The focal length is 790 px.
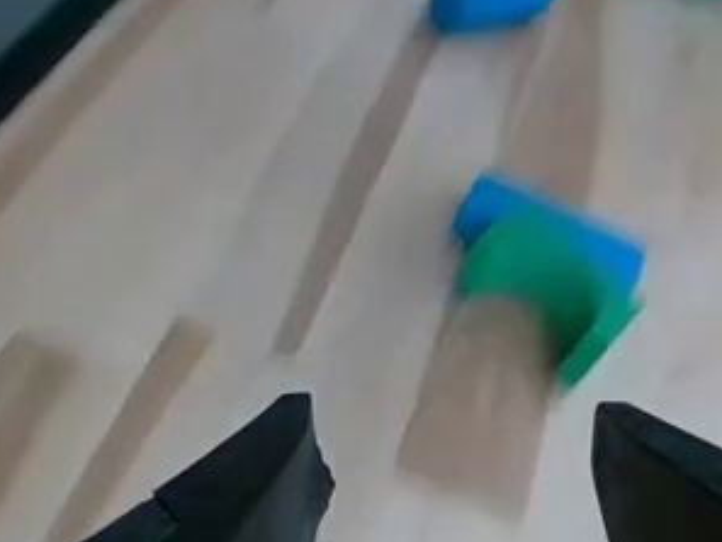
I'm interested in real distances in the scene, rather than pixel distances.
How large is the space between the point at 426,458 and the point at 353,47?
0.21 m

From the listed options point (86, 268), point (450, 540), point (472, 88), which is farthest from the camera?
point (472, 88)

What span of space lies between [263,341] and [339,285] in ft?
0.12

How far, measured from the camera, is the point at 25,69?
0.33m

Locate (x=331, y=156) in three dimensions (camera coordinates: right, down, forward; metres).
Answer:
(-0.012, -0.048, 0.335)

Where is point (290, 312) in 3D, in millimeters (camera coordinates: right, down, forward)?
(-25, 15, 284)

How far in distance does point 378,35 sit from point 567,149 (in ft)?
0.36

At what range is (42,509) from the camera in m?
0.23

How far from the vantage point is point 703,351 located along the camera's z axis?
1.017ft

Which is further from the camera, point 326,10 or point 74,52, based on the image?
point 326,10

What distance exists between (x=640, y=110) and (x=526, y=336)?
0.17 meters

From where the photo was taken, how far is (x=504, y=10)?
400mm

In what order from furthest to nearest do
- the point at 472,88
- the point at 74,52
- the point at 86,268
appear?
the point at 472,88 > the point at 74,52 > the point at 86,268

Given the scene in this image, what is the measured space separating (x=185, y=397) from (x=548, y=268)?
13.8 cm

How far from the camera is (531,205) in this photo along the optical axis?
317 millimetres

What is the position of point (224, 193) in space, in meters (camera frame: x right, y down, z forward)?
(-0.053, -0.030, 0.311)

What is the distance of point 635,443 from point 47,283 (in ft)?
0.76

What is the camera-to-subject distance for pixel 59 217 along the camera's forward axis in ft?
0.95

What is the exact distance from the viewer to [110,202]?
0.30 meters

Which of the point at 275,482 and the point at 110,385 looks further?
the point at 110,385

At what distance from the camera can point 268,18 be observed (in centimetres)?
38.2

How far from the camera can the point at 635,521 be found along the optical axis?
3.46 inches

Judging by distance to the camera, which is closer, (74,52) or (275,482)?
(275,482)
